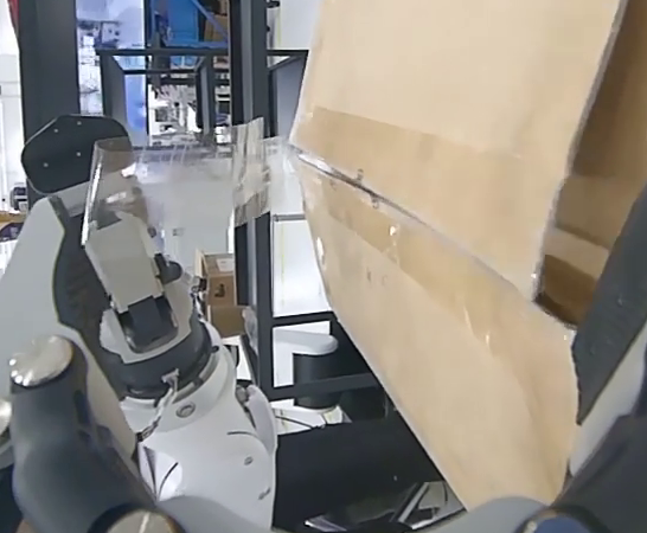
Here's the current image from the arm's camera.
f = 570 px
Who's farther from the camera here, the surface at (492, 43) or the surface at (42, 149)?
Answer:
the surface at (42, 149)
Who's farther from the camera here, the surface at (25, 338) or the surface at (133, 308)?
Answer:
the surface at (133, 308)
Who's farther from the camera here, the surface at (428, 169) or the surface at (607, 423)?
Answer:
the surface at (428, 169)
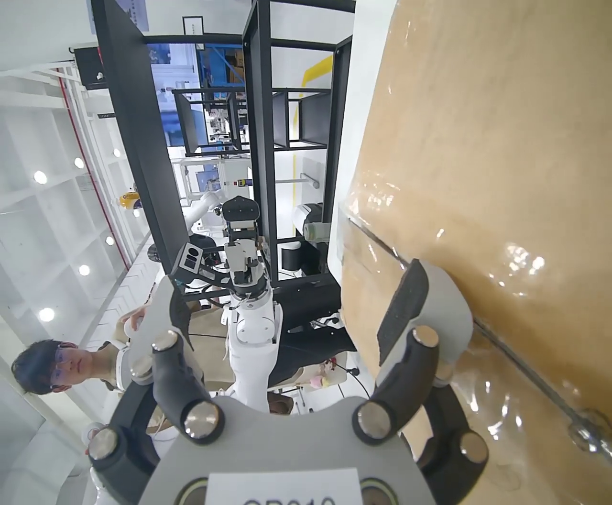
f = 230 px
Who's farther from the camera here, the surface at (156, 159) or the surface at (295, 303)?
Answer:
the surface at (295, 303)
Who's farther from the camera here, the surface at (178, 219) or the surface at (341, 168)?
Answer:
the surface at (178, 219)
Who's farther from the camera here, the surface at (75, 361) or the surface at (266, 74)?
Answer:
the surface at (75, 361)
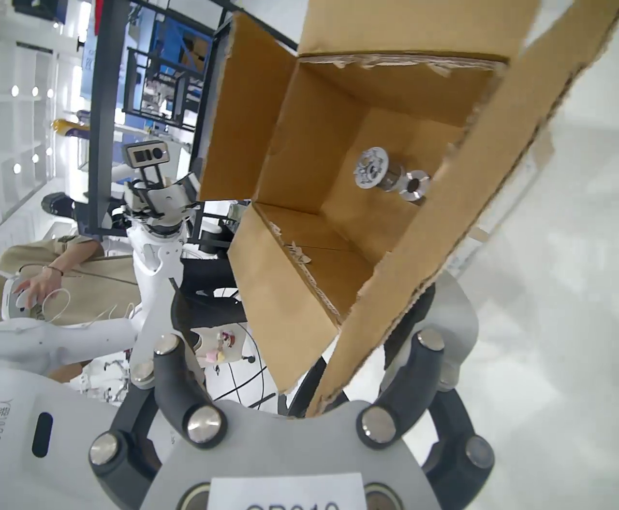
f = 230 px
Who's farther from the camera here, the surface at (63, 275) or the surface at (375, 29)?
Answer:
the surface at (63, 275)
Who's farther from the camera here, the surface at (549, 336) or the surface at (154, 256)?
Answer:
the surface at (154, 256)
Who's farther from the camera here, the surface at (520, 495) or the surface at (222, 412)?
Answer:
the surface at (520, 495)
